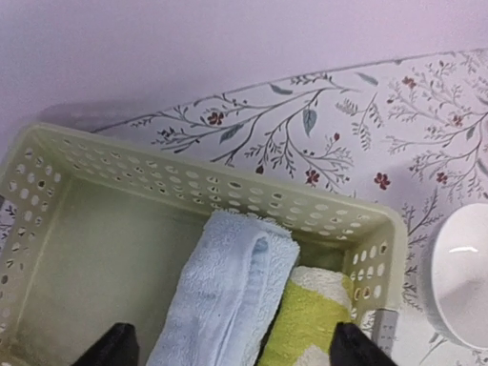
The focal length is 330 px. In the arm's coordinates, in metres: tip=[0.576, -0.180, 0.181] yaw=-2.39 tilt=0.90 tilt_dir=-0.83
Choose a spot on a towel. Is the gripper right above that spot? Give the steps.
Towel: at (234, 274)
Going straight down, the gripper lands at: (234, 333)
Error right in the picture ≈ 0.000 m
Error up in the picture ≈ 0.037 m
Picture right, in the arm's axes = (cos(yaw), sin(yaw)) = (cos(-2.39), sin(-2.39)) = (-0.731, -0.683)
Picture up, in the arm's axes = (-sin(yaw), cos(yaw)) = (0.683, -0.731)
Move = error right × picture right + error up × picture up = 0.000 × (-0.731, -0.683) + 0.037 × (0.683, -0.731) = (0.025, -0.027) m
Goal = tip + move = (0.576, -0.180) + (0.025, -0.027) = (0.601, -0.207) m
Distance to move = √(0.025² + (-0.027)²) = 0.037 m
Lined up (within 0.02 m)? 0.037 ≥ 0.02, so no
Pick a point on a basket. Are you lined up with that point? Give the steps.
Basket: at (112, 213)
Going straight down, the gripper lands at: (234, 333)
Error right in the picture ≈ -0.108 m
Error up in the picture ≈ 0.097 m
Picture right, in the arm's axes = (cos(yaw), sin(yaw)) = (cos(-2.39), sin(-2.39)) = (-0.731, -0.683)
Picture up, in the arm's axes = (-sin(yaw), cos(yaw)) = (0.683, -0.731)
Move = error right × picture right + error up × picture up = -0.108 × (-0.731, -0.683) + 0.097 × (0.683, -0.731) = (0.145, 0.003) m
Goal = tip + move = (0.576, -0.180) + (0.145, 0.003) = (0.721, -0.177) m
Distance to move = √(0.145² + 0.003²) = 0.145 m
Lined up (within 0.02 m)? 0.145 ≥ 0.02, so no
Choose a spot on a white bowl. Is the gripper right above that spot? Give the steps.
White bowl: at (477, 281)
Going straight down, the gripper lands at: (234, 333)
Error right in the picture ≈ 0.225 m
Error up in the picture ≈ 0.018 m
Picture right, in the arm's axes = (cos(yaw), sin(yaw)) = (cos(-2.39), sin(-2.39)) = (-0.731, -0.683)
Picture up, in the arm's axes = (-sin(yaw), cos(yaw)) = (0.683, -0.731)
Move = error right × picture right + error up × picture up = 0.225 × (-0.731, -0.683) + 0.018 × (0.683, -0.731) = (-0.152, -0.167) m
Goal = tip + move = (0.576, -0.180) + (-0.152, -0.167) = (0.424, -0.347) m
Distance to move = √((-0.152)² + (-0.167)²) = 0.226 m
Lined up (within 0.02 m)? 0.226 ≥ 0.02, so no
